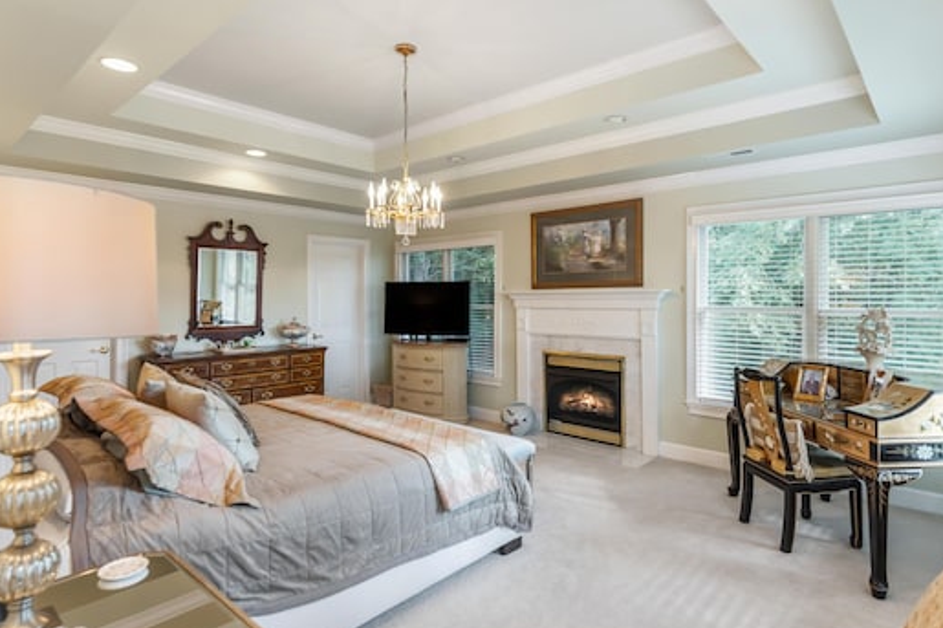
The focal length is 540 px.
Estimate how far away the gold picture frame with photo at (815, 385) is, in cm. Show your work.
Edge pixels: (793, 389), (832, 389)
True size: about 25.9 cm
Apparent size = 832 - 793 = 39 px
Depth = focal length * true size / apparent size = 540 * 25.9 / 39 = 358.6 cm
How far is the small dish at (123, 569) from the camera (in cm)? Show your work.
Edge pixels: (97, 573), (149, 566)
True size: about 14.8 cm
Apparent size = sqrt((149 - 97)^2 + (573 - 566)^2) = 52 px
Depth = focal length * true size / apparent size = 540 * 14.8 / 52 = 153.7 cm
